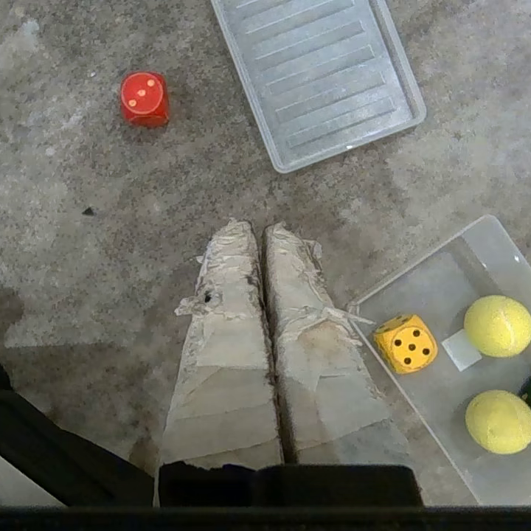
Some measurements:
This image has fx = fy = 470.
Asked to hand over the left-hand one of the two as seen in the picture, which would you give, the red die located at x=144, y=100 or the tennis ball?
The red die.
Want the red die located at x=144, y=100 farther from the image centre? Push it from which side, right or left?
Right.
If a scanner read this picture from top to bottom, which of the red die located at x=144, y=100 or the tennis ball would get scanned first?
The red die.
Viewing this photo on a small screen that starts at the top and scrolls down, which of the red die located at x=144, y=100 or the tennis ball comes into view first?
The red die.
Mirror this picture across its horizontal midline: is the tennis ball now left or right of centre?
Right.
